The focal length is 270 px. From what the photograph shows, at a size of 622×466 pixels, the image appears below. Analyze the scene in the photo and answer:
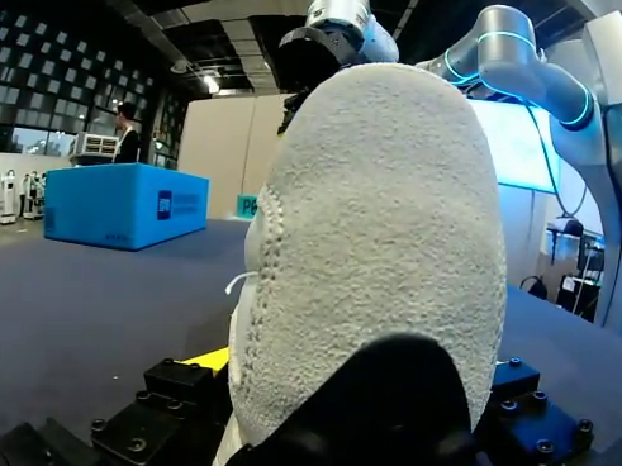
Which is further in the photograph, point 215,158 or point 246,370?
point 215,158

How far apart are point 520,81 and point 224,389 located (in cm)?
57.0

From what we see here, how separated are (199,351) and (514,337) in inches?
10.24

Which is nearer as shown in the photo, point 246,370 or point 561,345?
point 246,370

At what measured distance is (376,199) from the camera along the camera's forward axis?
0.188 feet

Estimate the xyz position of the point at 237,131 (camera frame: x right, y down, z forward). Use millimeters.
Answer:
(-729, -985, 2405)

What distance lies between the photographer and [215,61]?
4.82 metres

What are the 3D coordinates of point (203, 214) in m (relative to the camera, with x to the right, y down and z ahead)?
(-0.298, -0.052, 0.697)

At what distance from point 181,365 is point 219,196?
2.56 meters

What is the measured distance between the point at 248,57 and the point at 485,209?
595.4cm

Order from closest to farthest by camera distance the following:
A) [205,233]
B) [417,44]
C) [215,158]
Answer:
1. [205,233]
2. [215,158]
3. [417,44]

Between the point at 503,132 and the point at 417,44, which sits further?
the point at 417,44

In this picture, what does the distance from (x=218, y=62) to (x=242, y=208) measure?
16.586ft

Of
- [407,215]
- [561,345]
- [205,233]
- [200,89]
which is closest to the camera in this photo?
[407,215]

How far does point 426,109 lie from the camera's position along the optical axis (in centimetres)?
5.9

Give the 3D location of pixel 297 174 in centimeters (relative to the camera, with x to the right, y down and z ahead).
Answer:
(-0.3, -1.4, 6.3)

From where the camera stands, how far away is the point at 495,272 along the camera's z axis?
0.06 m

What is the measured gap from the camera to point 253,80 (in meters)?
5.15

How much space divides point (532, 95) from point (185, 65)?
649.9cm

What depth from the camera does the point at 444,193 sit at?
0.189 ft

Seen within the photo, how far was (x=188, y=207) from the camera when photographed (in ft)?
1.93

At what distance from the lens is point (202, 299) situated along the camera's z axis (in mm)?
235

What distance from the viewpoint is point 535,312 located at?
0.24m
